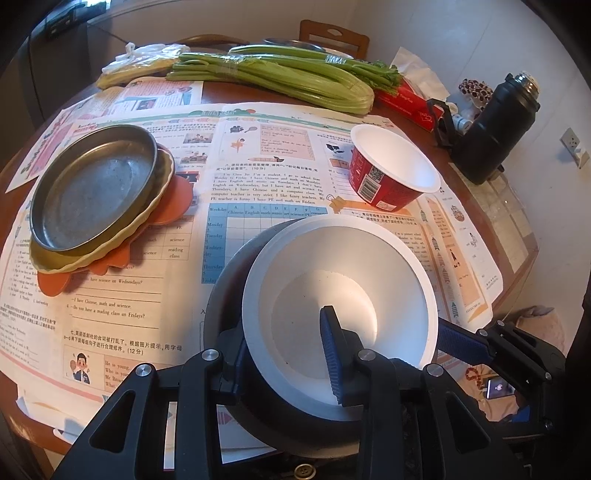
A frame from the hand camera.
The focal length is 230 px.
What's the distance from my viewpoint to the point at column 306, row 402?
7.8 cm

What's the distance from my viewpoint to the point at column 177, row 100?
27.2 cm

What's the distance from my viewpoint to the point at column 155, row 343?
12.6 cm

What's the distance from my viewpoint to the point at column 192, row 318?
14.1 cm

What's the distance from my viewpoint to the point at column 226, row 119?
25.5 cm

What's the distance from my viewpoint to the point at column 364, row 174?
20.4 cm

